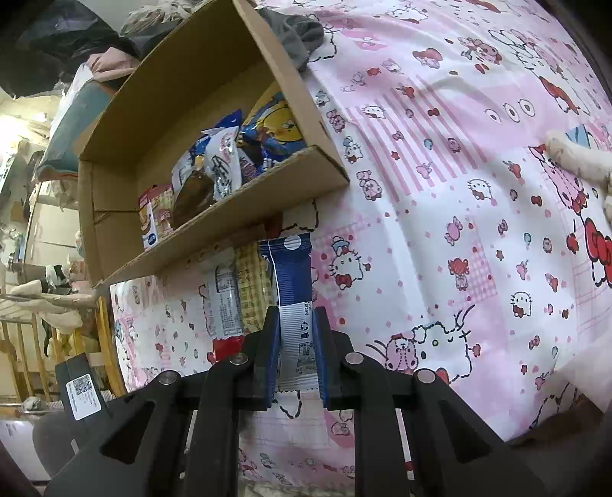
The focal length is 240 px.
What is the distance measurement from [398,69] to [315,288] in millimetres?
213

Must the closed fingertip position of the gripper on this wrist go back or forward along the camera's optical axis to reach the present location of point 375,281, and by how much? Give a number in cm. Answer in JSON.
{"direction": "forward", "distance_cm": 2.6}

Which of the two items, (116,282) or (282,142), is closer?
(282,142)

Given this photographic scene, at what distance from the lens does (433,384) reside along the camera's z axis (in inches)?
2.31

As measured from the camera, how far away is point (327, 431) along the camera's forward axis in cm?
14.5

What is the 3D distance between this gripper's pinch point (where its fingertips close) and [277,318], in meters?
0.022

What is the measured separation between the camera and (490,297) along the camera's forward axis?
0.114 m

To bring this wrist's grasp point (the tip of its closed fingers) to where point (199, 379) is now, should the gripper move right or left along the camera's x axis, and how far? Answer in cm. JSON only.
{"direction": "left", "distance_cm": 3.6}

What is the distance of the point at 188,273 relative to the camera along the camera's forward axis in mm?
245

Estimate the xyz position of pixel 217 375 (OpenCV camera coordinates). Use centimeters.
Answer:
(-2.6, 4.0, 6.8)

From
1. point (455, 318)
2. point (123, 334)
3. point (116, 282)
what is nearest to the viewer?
point (455, 318)

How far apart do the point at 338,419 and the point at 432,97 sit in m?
0.268

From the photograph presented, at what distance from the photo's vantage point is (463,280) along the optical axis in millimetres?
125

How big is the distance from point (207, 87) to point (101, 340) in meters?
1.675

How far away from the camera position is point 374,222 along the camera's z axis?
16.3 centimetres

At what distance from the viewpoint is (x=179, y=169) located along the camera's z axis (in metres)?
0.234

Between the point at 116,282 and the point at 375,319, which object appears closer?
the point at 375,319

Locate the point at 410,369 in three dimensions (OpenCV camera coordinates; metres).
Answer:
(0.077, 0.077, 0.132)

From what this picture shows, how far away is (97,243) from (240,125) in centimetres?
22.2

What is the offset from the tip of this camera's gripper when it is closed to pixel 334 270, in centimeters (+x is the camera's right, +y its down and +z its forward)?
(2.7, -2.5, 4.3)

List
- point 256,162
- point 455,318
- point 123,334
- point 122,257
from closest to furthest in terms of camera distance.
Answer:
1. point 455,318
2. point 256,162
3. point 122,257
4. point 123,334

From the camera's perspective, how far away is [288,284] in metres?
0.125

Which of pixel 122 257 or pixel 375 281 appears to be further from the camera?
pixel 122 257

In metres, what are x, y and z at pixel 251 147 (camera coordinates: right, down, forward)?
(-0.034, -0.079, 0.159)

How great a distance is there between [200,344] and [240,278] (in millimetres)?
95

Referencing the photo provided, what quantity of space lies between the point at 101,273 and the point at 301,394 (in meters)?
0.259

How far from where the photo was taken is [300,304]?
0.393 ft
